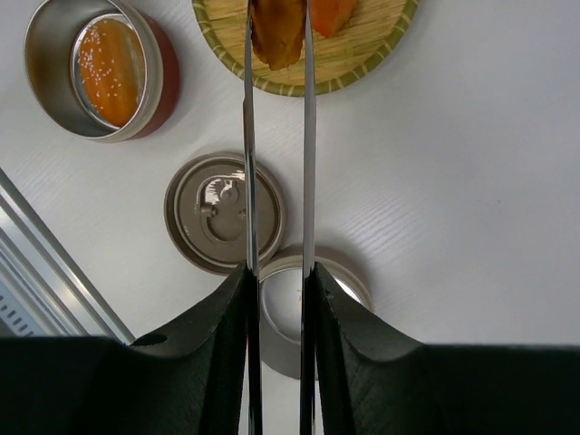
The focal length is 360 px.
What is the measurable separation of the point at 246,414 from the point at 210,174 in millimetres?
274

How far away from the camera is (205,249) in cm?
34.9

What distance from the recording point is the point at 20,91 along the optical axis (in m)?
0.350

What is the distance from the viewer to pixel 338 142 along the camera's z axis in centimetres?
30.7

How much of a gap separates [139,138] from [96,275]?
0.170m

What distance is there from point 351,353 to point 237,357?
0.040 meters

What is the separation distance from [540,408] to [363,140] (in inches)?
11.36

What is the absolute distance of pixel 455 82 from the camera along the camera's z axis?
0.279m

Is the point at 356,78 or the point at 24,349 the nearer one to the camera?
the point at 24,349

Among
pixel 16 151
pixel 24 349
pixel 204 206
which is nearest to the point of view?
pixel 24 349

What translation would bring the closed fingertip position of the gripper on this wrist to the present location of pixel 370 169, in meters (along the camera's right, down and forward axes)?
(0.073, -0.065, 0.159)

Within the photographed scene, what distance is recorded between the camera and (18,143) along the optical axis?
366 millimetres

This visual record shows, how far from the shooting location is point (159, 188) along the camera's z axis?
0.350 m

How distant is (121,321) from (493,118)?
1.382ft

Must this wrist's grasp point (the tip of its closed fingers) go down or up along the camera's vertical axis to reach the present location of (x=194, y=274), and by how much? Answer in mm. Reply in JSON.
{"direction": "down", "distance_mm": 35}

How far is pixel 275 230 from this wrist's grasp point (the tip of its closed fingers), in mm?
182

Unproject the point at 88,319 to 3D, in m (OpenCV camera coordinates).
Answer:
(-0.234, 0.115, 0.408)

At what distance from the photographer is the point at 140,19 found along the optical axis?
0.274 meters

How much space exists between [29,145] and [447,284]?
43.7 centimetres

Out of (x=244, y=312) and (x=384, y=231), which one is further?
(x=384, y=231)

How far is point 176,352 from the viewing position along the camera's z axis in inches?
2.47

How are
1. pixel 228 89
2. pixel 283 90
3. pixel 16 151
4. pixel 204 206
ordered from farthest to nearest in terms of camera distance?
1. pixel 16 151
2. pixel 204 206
3. pixel 228 89
4. pixel 283 90

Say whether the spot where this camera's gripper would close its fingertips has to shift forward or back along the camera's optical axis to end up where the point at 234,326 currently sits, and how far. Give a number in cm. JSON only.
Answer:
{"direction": "back", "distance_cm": 6.0}

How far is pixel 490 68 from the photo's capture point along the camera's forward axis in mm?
272

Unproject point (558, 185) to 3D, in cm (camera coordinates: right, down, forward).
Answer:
(21.8, -2.9, 28.4)

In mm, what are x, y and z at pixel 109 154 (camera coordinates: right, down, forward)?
(-179, -66, 350)

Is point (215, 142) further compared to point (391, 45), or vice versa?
point (215, 142)
